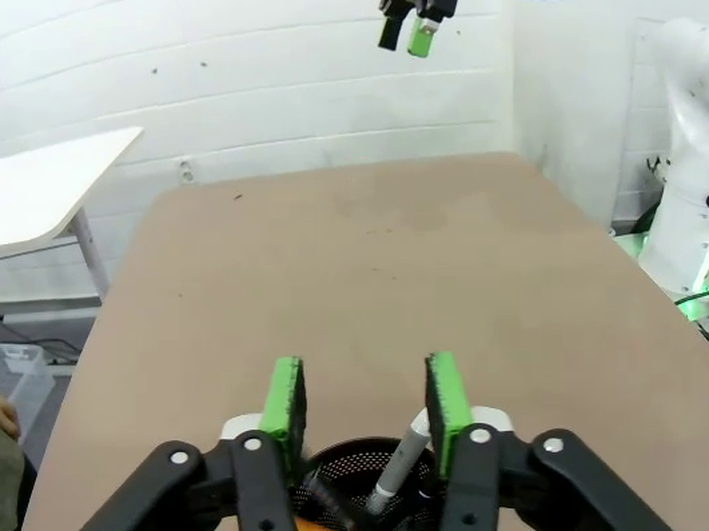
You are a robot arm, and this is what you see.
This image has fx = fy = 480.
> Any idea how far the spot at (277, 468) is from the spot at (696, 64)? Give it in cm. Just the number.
66.9
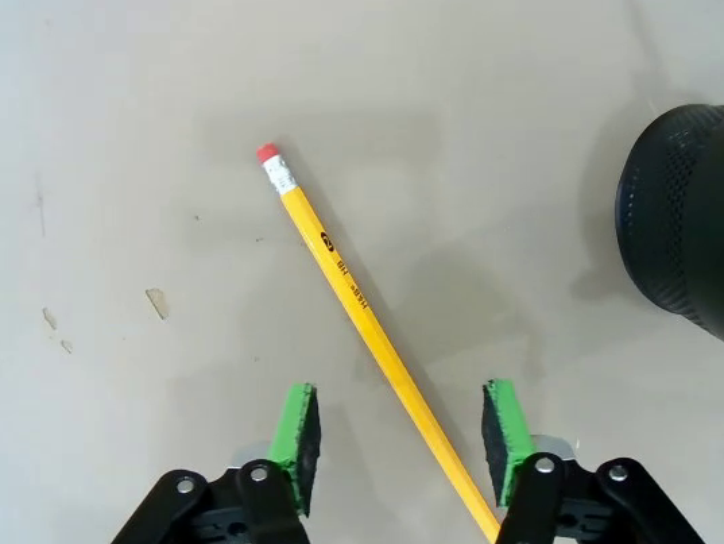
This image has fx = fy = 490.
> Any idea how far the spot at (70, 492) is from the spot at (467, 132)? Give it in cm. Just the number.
24.7
